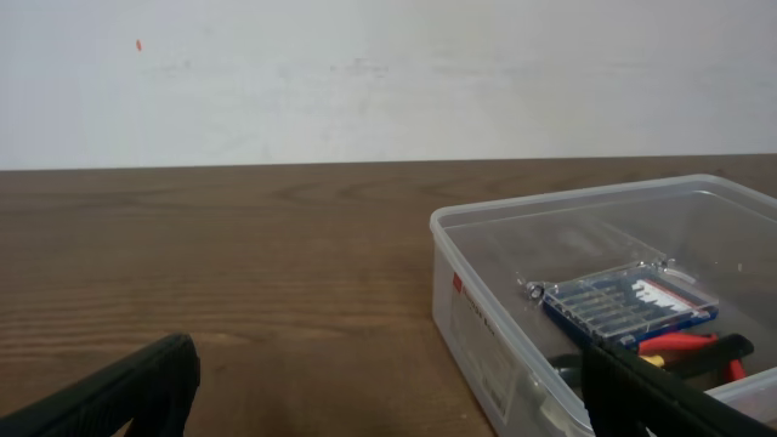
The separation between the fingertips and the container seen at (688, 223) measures 44 cm.
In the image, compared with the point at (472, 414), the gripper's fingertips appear higher.
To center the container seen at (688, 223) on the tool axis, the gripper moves 31 cm right and 11 cm down.
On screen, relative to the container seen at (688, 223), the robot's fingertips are lower.
